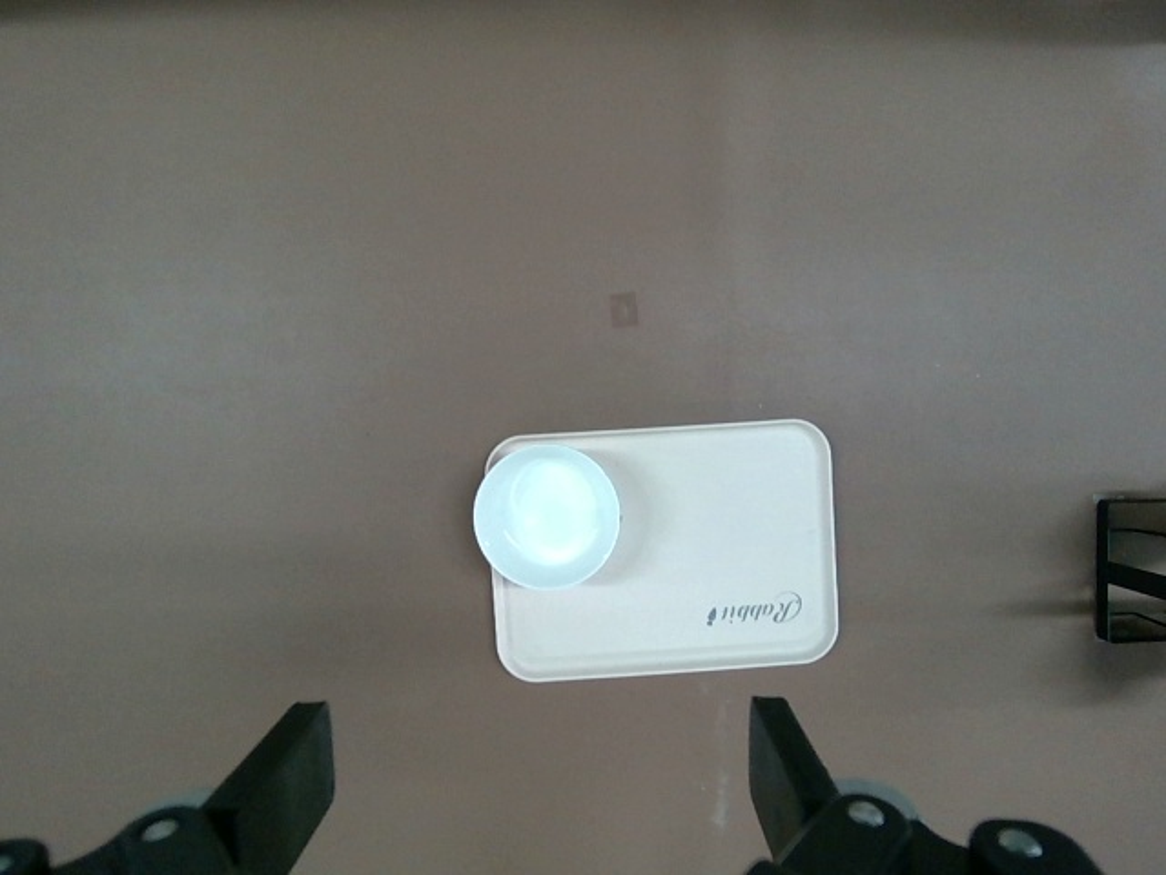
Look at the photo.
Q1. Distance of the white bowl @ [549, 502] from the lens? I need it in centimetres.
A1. 60.8

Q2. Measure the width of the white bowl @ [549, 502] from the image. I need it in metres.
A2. 0.119

